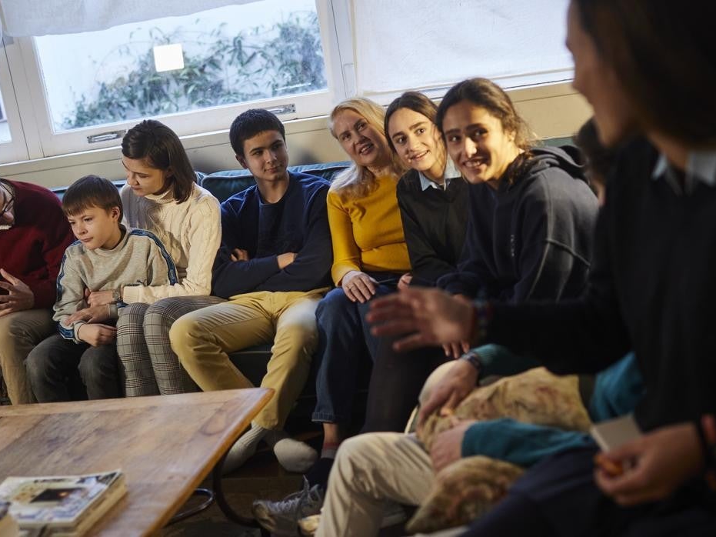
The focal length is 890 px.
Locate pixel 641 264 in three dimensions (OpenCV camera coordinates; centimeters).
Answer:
(40, -1, 125)

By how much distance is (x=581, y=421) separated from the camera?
1.64 meters

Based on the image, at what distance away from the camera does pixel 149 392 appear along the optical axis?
313 cm

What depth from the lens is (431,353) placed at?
2430mm

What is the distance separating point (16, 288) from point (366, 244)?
1373 millimetres

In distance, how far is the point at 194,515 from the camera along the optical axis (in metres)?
2.75

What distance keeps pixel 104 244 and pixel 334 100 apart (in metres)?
1.27

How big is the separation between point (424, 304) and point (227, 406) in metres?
1.01

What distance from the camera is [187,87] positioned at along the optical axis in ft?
13.6

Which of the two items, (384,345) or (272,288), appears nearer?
(384,345)

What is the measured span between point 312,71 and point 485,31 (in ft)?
2.66

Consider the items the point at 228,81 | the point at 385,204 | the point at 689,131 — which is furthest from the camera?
the point at 228,81

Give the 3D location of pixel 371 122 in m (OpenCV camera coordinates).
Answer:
(0.05, -0.51, 3.07)

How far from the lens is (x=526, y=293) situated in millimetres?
2148

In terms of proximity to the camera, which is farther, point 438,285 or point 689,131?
point 438,285

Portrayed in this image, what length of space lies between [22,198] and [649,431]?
291cm

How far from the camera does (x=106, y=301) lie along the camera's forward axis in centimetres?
322

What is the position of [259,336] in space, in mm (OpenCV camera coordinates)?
(-341, 236, 3075)

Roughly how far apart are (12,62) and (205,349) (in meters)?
2.14

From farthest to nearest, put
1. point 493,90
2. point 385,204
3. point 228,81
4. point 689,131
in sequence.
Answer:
point 228,81 > point 385,204 > point 493,90 > point 689,131

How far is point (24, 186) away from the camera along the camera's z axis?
356cm

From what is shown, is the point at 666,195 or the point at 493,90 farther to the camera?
the point at 493,90

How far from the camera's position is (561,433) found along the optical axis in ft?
5.02
